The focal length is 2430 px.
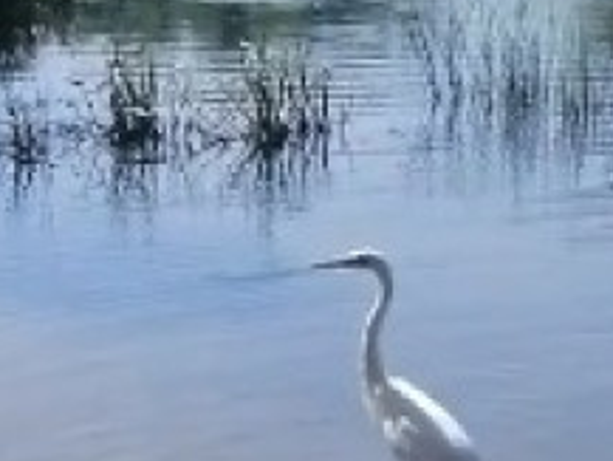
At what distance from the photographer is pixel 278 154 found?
2386 centimetres

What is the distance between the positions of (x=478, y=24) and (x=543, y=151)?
9.54m

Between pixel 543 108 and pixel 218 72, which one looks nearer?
pixel 543 108

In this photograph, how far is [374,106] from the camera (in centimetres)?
2718

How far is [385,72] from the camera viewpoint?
29.8 m

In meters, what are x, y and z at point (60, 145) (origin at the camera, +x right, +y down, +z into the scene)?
(-2.56, -0.88, 25.28)

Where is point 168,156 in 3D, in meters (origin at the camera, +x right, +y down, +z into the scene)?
(-1.38, -0.74, 24.28)

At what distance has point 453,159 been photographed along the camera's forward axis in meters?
23.5

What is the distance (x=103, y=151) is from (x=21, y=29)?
10273mm

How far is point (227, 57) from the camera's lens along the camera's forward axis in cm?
3170

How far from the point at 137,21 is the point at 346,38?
4520 mm

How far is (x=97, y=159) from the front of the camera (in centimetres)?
2447

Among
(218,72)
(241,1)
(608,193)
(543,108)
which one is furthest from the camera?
(241,1)

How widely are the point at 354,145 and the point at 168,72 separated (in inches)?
239

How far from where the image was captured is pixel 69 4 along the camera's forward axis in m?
37.2

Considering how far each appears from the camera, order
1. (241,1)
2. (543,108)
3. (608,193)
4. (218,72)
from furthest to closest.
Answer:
(241,1) > (218,72) > (543,108) > (608,193)

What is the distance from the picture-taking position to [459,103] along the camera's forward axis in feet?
85.4

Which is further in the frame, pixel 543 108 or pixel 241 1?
pixel 241 1

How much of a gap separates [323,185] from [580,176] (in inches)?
93.8

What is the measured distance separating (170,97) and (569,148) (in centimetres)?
514

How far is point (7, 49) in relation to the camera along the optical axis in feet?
111

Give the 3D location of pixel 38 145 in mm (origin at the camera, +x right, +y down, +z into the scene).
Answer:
(-2758, -872, 24975)
